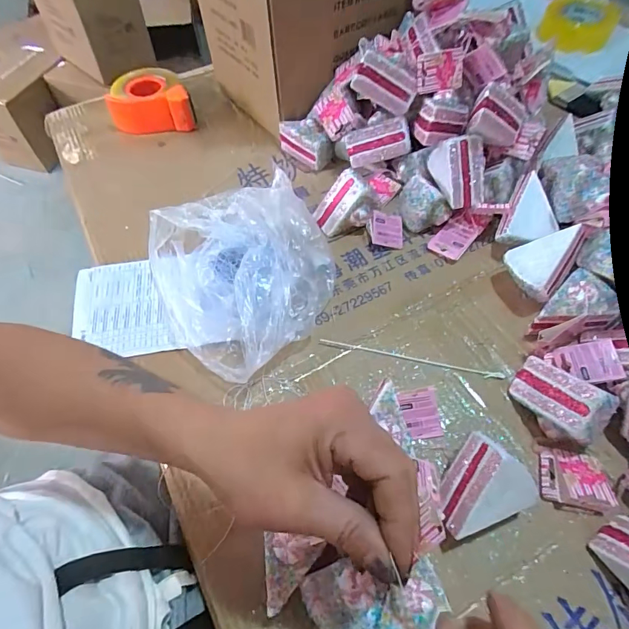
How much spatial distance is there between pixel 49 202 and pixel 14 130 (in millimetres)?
298

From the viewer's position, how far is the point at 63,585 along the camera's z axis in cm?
31.8

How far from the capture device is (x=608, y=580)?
1.264 ft

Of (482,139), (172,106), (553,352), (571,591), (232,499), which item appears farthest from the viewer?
(172,106)

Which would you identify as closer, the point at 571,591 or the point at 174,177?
the point at 571,591

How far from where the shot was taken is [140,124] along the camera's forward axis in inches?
29.01

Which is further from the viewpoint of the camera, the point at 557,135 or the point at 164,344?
the point at 557,135

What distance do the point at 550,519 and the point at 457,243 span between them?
13.55 inches

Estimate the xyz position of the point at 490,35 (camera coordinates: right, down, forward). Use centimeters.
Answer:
(22.2, -35.1, 53.1)

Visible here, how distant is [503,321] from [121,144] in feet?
2.24

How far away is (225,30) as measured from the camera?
683 mm

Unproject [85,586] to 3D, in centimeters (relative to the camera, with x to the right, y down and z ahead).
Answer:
(-17.7, 21.0, 32.6)

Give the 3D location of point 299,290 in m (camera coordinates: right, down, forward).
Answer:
(-0.019, -0.029, 0.509)

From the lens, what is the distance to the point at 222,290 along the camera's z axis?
517 millimetres

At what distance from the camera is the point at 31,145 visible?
1623mm

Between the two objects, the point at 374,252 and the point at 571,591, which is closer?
the point at 571,591

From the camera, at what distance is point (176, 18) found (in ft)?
7.49

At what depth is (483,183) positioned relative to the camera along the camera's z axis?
577 mm

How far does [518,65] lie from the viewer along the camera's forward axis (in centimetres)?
59.1

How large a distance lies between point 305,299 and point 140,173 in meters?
0.47

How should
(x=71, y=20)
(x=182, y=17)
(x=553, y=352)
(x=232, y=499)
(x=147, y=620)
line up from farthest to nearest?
(x=182, y=17) → (x=71, y=20) → (x=553, y=352) → (x=147, y=620) → (x=232, y=499)

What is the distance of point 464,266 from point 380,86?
0.857 feet

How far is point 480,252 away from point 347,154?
24.5cm
